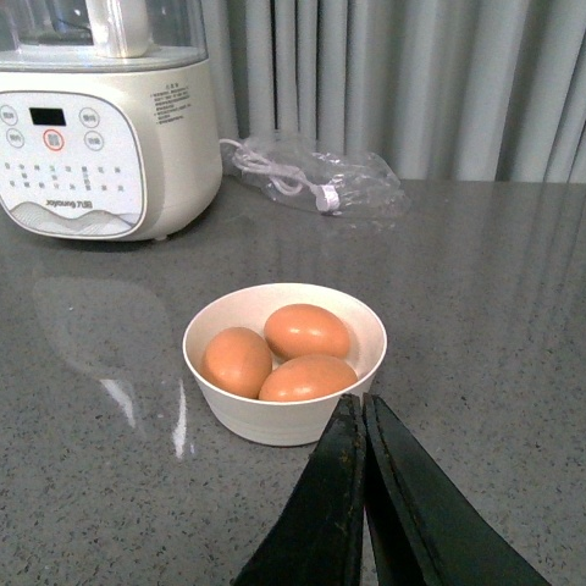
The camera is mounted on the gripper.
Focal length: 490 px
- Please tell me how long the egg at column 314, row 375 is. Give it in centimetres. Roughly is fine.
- ~5 centimetres
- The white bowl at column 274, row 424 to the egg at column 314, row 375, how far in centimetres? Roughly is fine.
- ~3 centimetres
